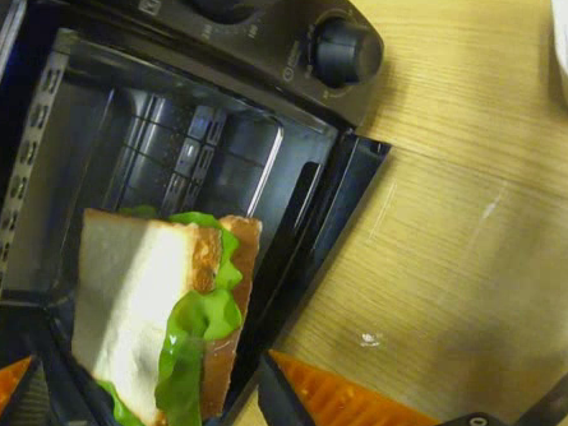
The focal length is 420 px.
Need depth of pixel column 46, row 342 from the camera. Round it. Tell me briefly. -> The depth is 11 inches.
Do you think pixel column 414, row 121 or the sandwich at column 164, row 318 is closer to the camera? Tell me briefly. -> It's the sandwich at column 164, row 318.
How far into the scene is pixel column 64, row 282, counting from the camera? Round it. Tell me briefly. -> I'd say 13 inches.
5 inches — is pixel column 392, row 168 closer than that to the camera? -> Nope.
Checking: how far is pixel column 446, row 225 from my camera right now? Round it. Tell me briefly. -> That's 8 inches.
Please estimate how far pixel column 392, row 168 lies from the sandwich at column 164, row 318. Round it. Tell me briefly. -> Roughly 6 inches.
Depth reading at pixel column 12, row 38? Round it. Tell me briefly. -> About 3 inches.
